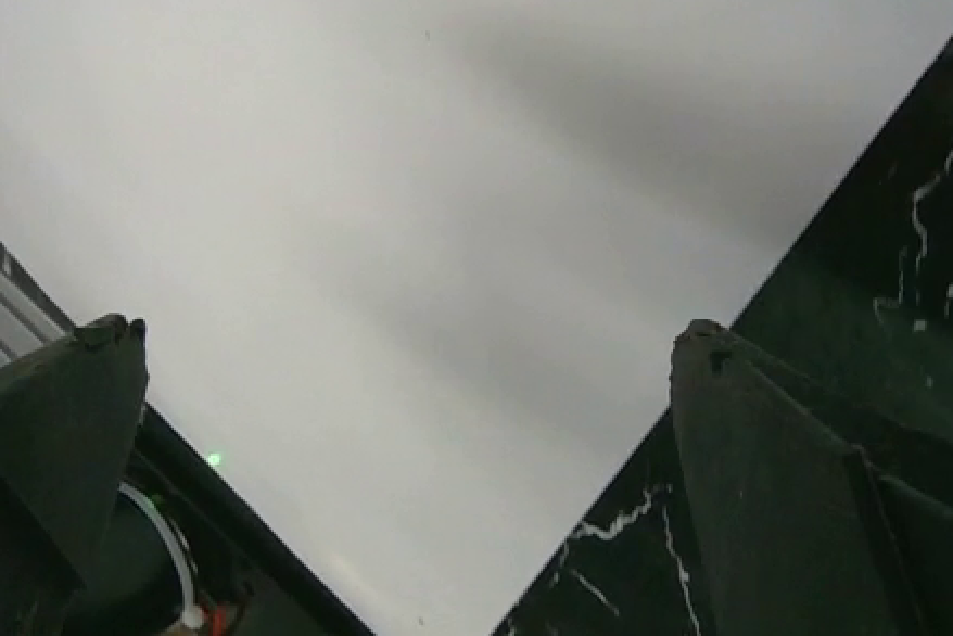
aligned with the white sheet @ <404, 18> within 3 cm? Yes
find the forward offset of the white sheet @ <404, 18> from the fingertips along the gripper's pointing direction 10.7 cm
